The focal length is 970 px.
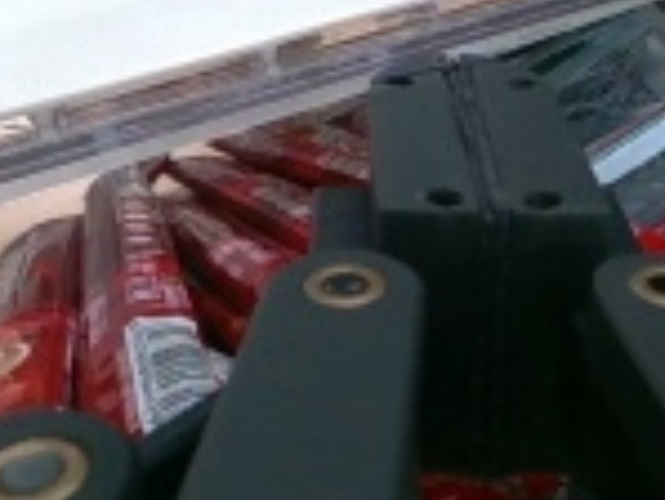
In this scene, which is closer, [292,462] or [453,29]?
[292,462]

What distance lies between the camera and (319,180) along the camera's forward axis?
22.6 cm

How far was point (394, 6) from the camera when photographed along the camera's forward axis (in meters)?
0.20

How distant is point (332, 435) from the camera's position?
0.06 metres

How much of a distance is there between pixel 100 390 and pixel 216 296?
3.9 cm

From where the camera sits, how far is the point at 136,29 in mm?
182

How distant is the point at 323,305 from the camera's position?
75 millimetres

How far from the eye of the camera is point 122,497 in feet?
0.20

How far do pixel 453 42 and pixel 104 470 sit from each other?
0.522 feet

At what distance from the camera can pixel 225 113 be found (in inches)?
6.80

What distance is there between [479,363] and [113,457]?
0.04 meters

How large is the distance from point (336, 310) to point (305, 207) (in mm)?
131

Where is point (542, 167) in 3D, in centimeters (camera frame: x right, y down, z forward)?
(2.1, -0.8, 9.4)

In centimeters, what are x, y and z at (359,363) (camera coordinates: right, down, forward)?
(0.2, 0.8, 6.8)

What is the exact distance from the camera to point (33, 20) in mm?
180

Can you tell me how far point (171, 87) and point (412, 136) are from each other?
0.283ft

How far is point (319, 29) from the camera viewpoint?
0.622 ft

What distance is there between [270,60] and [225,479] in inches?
5.43

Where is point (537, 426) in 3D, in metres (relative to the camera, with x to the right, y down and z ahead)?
(0.020, 0.017, 0.094)
